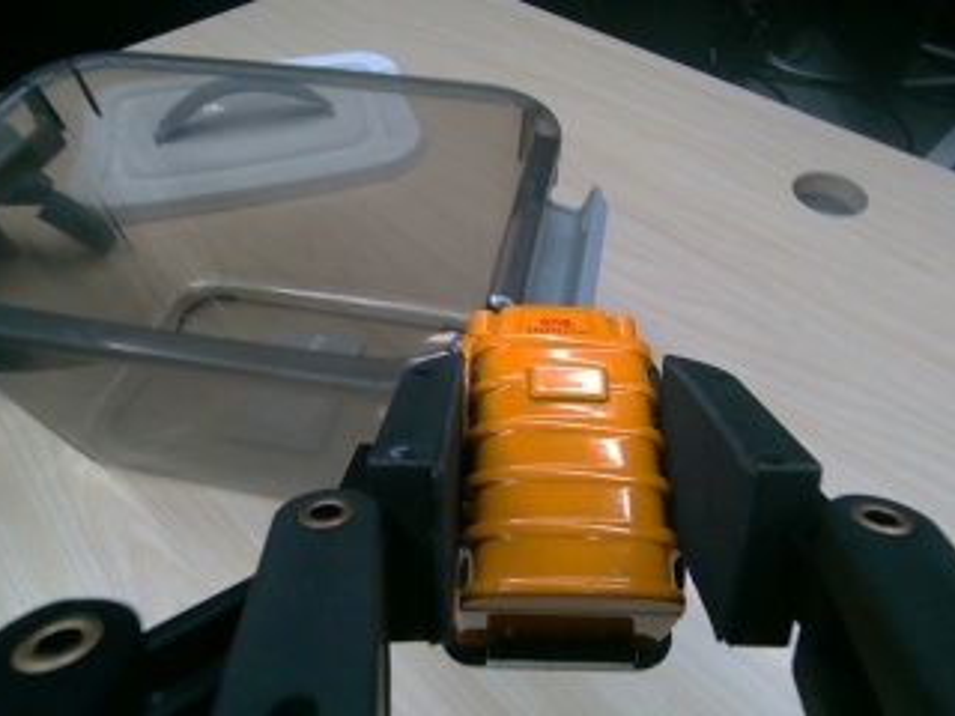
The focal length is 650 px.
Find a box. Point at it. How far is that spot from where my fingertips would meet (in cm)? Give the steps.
Where the fingertips would meet: at (548, 407), depth ≈ 11.2 cm
Box: at (198, 237), depth ≈ 35.8 cm
Forward = object depth - fingertip depth = 35.8 - 11.2 = 24.6 cm
Right of the fingertips ≈ -17.4 cm
Down from the fingertips ≈ -7.6 cm
Distance = sqrt(forward^2 + right^2 + down^2) = sqrt(24.6^2 + (-17.4)^2 + (-7.6)^2) = 31.1 cm
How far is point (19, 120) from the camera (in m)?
0.277
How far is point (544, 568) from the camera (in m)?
0.084
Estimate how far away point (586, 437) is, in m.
0.095
